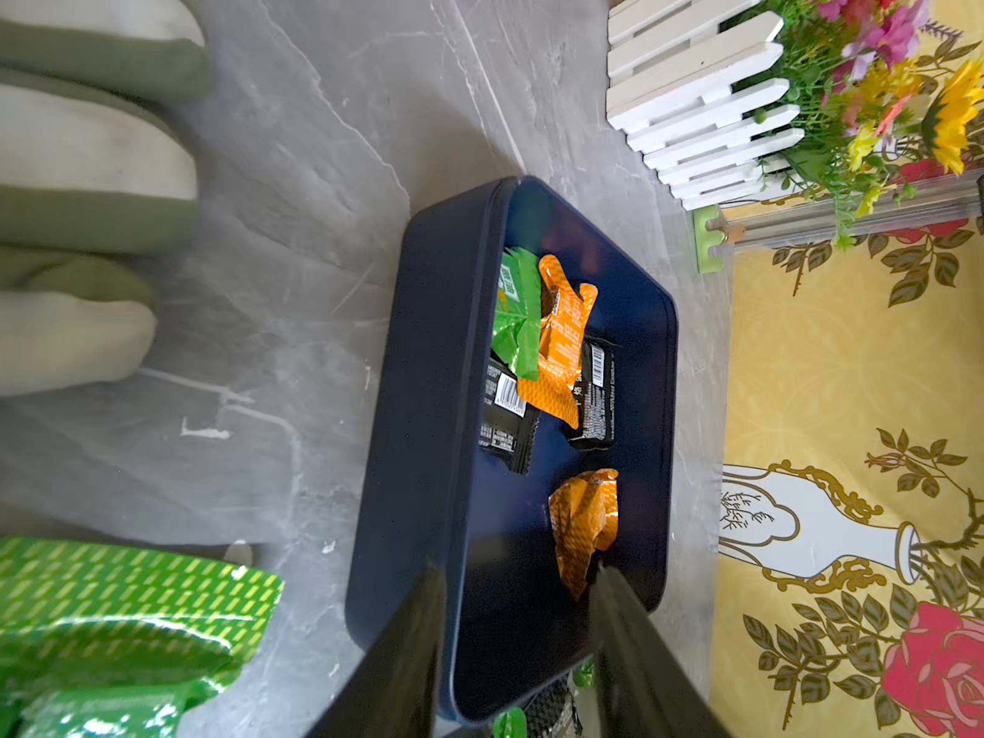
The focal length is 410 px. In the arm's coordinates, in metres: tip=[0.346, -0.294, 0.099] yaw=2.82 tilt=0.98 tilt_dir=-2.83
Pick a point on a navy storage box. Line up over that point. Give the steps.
Navy storage box: at (424, 383)
Spot straight below the gripper: (320, 508)
Error right in the picture: about 0.024 m
Error up in the picture: about 0.044 m
Picture right, in the arm's axes = (cos(yaw), sin(yaw)) = (cos(2.82), sin(2.82)) = (-0.949, 0.316)
Picture up, in the arm's axes = (-sin(yaw), cos(yaw)) = (-0.316, -0.949)
Move = error right * picture right + error up * picture up = 0.024 * (-0.949, 0.316) + 0.044 * (-0.316, -0.949) = (-0.037, -0.034) m
New position = tip + move = (0.346, -0.294) + (-0.037, -0.034) = (0.309, -0.328) m
Length of the move = sqrt((-0.037)^2 + (-0.034)^2) = 0.050 m
Already lined up (within 0.02 m)? 0.050 >= 0.02, so no
